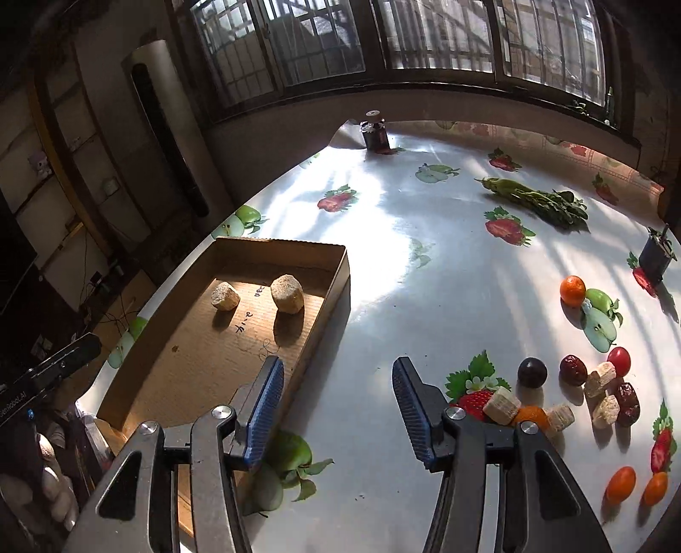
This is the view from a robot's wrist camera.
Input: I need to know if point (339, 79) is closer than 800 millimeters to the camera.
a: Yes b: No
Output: b
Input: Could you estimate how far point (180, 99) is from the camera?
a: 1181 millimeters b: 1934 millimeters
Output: a
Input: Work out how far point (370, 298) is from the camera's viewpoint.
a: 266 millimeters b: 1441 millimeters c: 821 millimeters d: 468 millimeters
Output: a
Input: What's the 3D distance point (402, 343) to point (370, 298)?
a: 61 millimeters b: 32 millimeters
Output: a
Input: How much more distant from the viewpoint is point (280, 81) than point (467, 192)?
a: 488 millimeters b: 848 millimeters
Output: b
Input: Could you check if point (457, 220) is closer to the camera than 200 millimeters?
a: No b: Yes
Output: a
